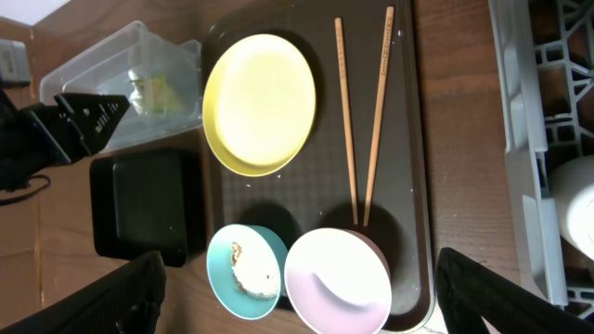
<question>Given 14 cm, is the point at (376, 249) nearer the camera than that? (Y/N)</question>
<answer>N</answer>
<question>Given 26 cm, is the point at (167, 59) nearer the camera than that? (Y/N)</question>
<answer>N</answer>
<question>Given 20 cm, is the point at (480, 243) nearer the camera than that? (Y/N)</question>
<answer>N</answer>
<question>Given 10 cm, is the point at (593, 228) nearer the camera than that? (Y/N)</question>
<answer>N</answer>
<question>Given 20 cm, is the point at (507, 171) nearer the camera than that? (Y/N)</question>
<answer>N</answer>
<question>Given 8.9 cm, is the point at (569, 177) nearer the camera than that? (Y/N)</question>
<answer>N</answer>
